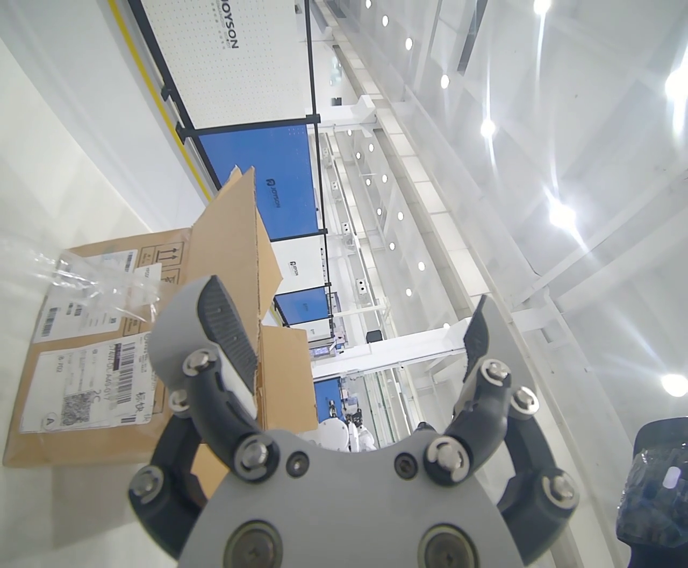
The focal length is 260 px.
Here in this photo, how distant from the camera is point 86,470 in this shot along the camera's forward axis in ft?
0.861

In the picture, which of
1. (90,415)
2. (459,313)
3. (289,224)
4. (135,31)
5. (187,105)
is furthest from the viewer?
(459,313)

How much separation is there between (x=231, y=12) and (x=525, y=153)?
4.092 meters

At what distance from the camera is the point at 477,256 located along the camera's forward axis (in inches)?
195.44

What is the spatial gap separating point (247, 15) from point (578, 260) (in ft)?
14.574

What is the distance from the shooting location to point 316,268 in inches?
154.56

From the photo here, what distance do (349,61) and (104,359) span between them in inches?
356.97

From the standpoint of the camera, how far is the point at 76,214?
1.021ft

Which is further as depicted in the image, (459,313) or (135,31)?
(459,313)

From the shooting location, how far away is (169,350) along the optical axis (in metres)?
0.080

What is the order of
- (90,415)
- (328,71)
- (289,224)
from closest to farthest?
(90,415)
(289,224)
(328,71)

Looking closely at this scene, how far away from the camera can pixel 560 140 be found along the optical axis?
3.274 m

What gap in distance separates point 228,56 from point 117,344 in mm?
2296

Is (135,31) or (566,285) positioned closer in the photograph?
(135,31)

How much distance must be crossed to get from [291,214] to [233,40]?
1.576m

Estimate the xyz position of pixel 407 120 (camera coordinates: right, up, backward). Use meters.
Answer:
(1.323, 3.882, -6.022)

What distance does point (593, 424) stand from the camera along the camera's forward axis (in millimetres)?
3446

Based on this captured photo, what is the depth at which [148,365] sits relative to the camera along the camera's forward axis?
22.3cm

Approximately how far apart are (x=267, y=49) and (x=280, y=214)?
1490 millimetres

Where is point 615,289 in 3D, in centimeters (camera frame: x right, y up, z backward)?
(328.3, -7.1, -299.2)

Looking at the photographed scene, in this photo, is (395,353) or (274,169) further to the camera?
(395,353)

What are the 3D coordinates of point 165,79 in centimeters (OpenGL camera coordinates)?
(-134.6, 147.3, -173.6)

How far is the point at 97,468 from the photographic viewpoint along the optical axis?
0.276 meters
